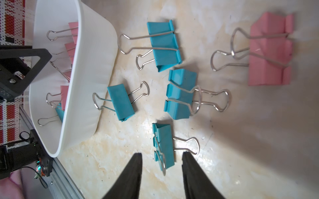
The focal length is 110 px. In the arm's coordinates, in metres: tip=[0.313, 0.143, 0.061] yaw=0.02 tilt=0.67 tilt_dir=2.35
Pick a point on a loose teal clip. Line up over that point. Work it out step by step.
Loose teal clip: at (164, 144)
Spot straight below the gripper: (181, 140)
Gap right in the picture ≈ -0.017 m
Gap up in the picture ≈ -0.003 m
Picture right, in the arm's axes = (cos(yaw), sin(yaw)) = (cos(0.02), sin(0.02)) = (1.000, 0.020)
Picture up, in the arm's axes = (-sin(yaw), cos(yaw)) = (-0.020, 1.000)
Move = gap right × picture right + gap up × picture up = -0.017 × (1.000, 0.020) + (-0.003) × (-0.020, 1.000) = (-0.017, -0.003) m
Target = tip + move = (0.313, 0.143) + (-0.017, -0.003) = (0.296, 0.140) m
Distance to move = √((-0.017)² + (-0.003)²) = 0.017 m
Lined up already (within 0.02 m)? 0.017 < 0.02, so yes
